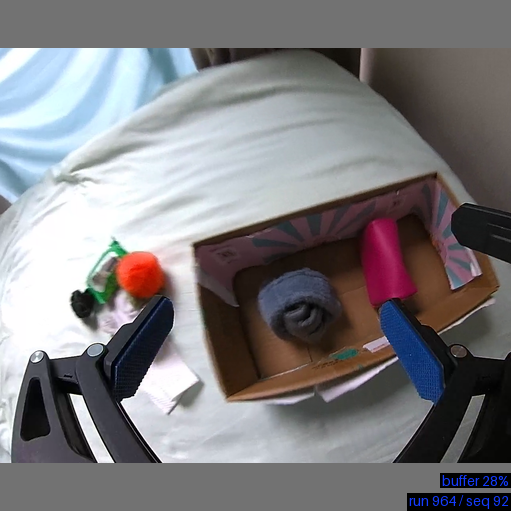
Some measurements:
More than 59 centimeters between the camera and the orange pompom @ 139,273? No.
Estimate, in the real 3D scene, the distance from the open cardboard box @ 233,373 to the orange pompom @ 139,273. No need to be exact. 20 centimeters.
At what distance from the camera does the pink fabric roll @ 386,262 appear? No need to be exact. 24 centimeters.
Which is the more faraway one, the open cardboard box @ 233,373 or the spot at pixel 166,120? The spot at pixel 166,120.
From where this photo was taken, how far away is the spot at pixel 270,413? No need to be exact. 25 centimeters.
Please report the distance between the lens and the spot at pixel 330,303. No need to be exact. 26 centimeters.
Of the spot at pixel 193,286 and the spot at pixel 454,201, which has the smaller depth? The spot at pixel 454,201.
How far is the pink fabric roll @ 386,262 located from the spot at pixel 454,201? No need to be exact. 12 centimeters.
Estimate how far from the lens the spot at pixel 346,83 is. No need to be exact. 42 centimeters.
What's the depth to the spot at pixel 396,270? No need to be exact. 23 centimeters.
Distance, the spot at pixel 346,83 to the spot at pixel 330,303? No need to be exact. 49 centimeters.
